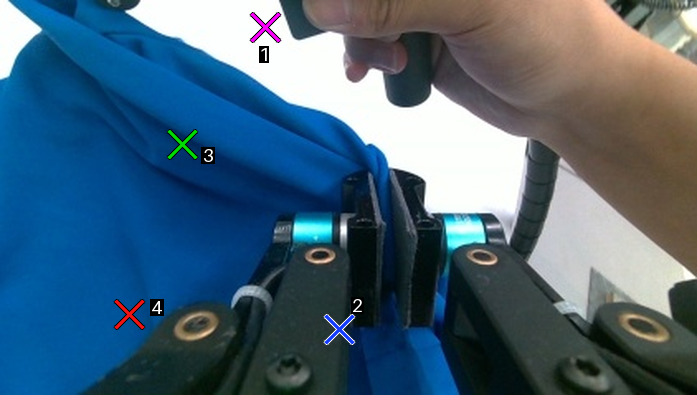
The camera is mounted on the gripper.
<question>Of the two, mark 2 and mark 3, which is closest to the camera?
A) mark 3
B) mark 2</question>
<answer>B</answer>
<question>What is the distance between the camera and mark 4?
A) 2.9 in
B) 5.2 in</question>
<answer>B</answer>
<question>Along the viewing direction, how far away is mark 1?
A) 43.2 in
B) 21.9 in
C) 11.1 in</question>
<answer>C</answer>
